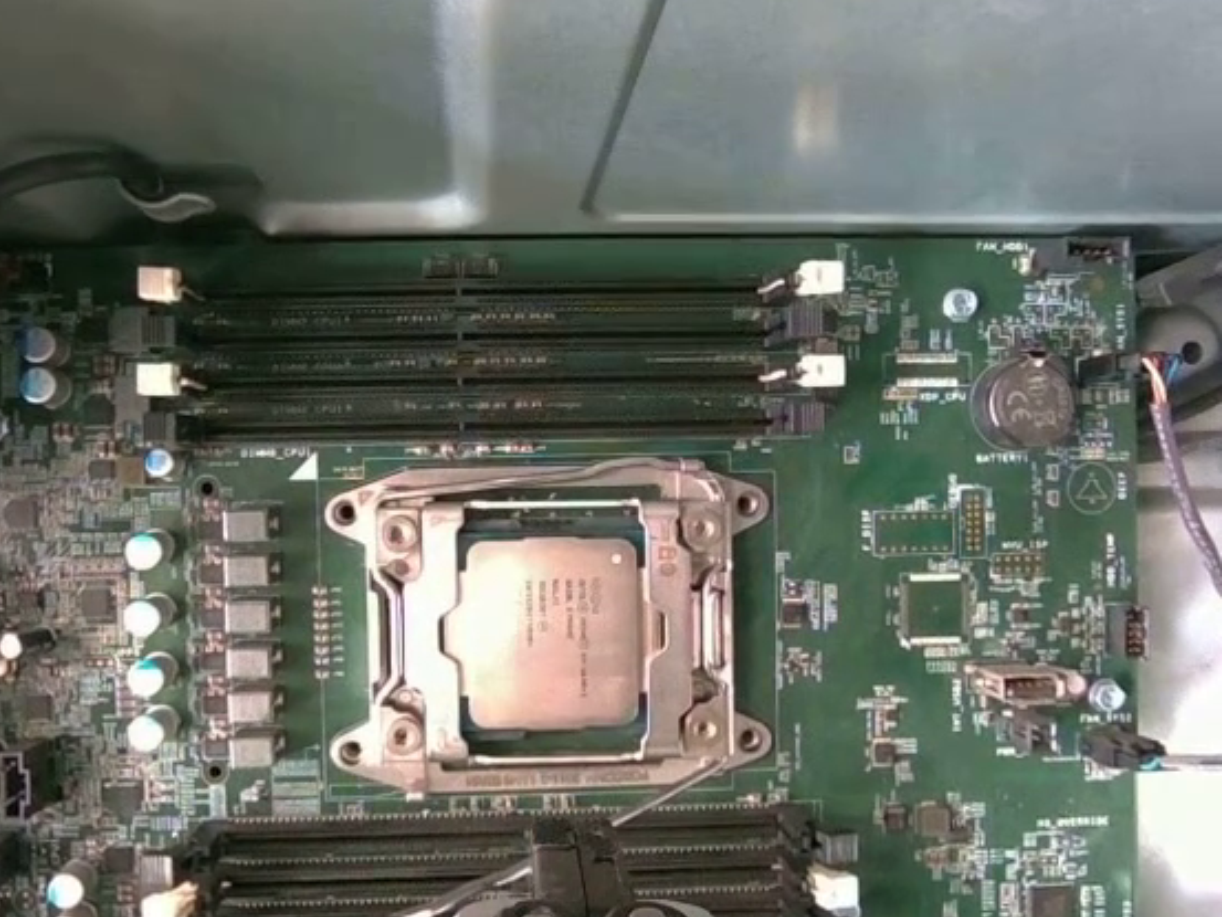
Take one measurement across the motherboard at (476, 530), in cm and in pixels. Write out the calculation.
Real size ≈ 14.7 cm
Endpoints: (476, 242), (477, 876)
Apparent size = sqrt((477 - 476)^2 + (876 - 242)^2) = 634 px
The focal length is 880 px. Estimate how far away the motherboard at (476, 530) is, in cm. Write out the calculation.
Distance = focal length * real size / apparent size = 880 * 14.7 / 634 = 20.4 cm
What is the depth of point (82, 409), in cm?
20.2
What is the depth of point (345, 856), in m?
0.20
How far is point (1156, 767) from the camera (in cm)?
19.4
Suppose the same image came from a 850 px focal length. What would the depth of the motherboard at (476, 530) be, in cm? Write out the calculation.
Distance = focal length * real size / apparent size = 850 * 14.7 / 634 = 19.7 cm
